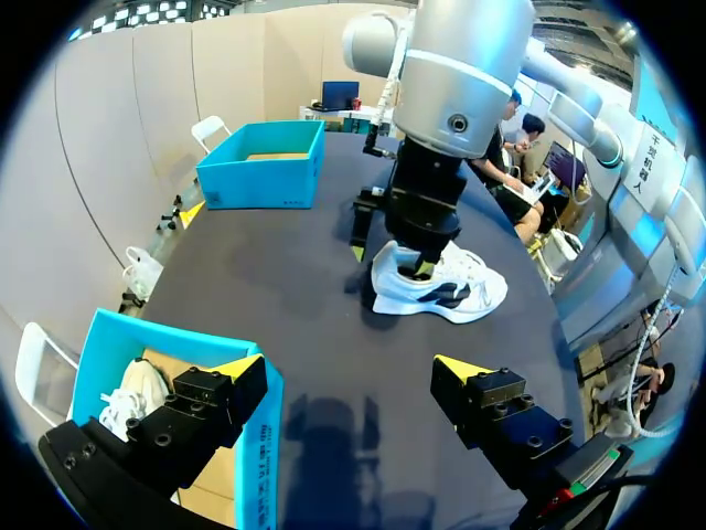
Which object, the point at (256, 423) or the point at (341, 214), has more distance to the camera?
The point at (341, 214).
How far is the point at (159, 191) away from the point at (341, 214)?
1.98 metres.
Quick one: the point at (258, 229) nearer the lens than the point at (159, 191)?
Yes.
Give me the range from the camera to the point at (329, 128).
1.85 metres.
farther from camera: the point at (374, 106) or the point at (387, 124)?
The point at (374, 106).
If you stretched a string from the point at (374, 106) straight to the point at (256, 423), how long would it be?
2.57 metres.
